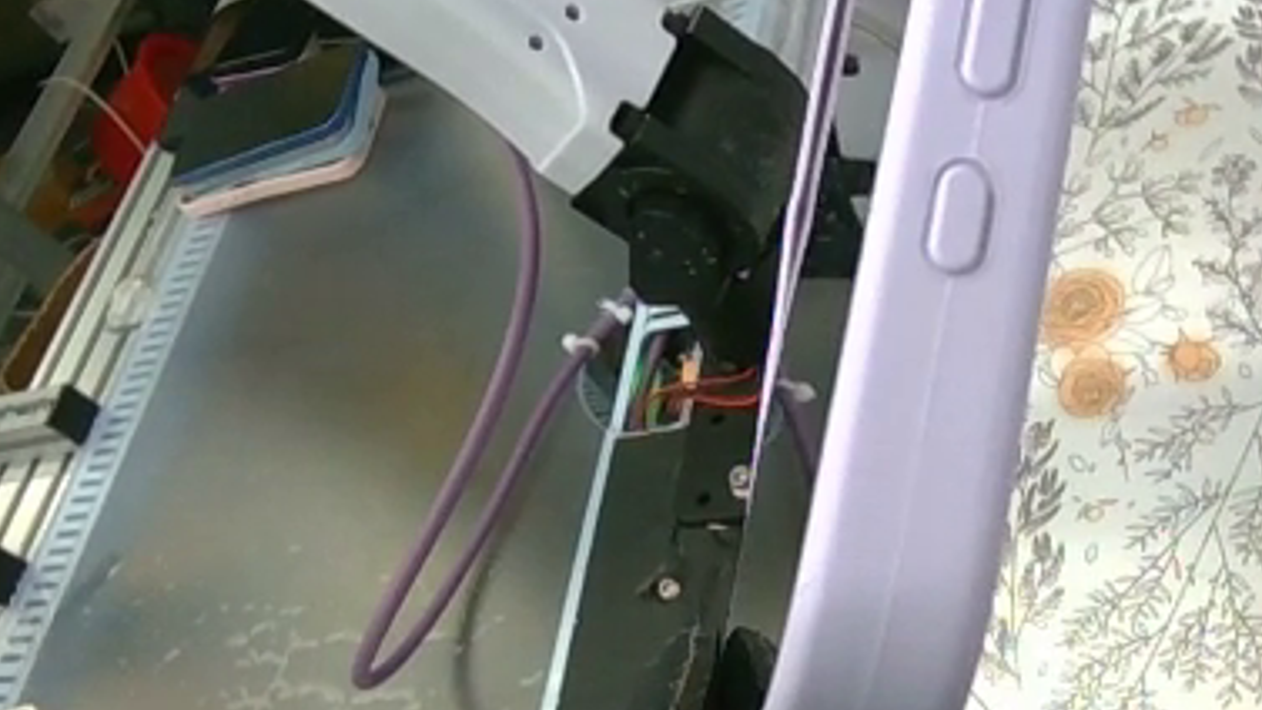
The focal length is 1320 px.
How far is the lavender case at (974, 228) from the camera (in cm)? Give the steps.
Real size ≈ 1.2 cm
Edge pixels: (870, 204), (1049, 246)
Size in the image = √((1049 − 870)² + (246 − 204)²) = 184 px
Depth = focal length × real size / size in the image = 1320 × 1.2 / 184 = 8.6 cm
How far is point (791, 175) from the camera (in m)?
0.488
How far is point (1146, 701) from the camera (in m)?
0.442
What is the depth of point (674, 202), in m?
0.473
